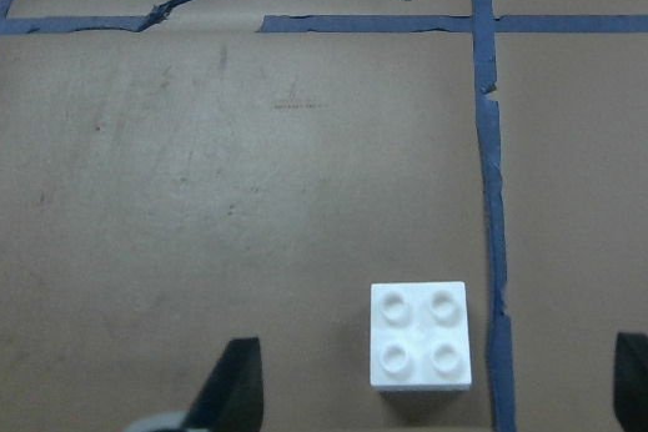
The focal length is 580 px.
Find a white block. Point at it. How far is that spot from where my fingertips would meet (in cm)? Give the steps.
Where the fingertips would meet: pixel (434, 350), depth ≈ 16.0 cm
White block: pixel (418, 319), depth ≈ 18.8 cm
Ahead = object depth - fingertip depth = 18.8 - 16.0 = 2.8 cm
Right of the fingertips ≈ -0.3 cm
Down from the fingertips ≈ 0.0 cm
Total distance = sqrt(ahead^2 + right^2 + down^2) = sqrt(2.8^2 + (-0.3)^2 + 0.0^2) = 2.8 cm
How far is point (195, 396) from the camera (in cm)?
20.2
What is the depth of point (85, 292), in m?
0.22
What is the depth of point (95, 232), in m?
0.23
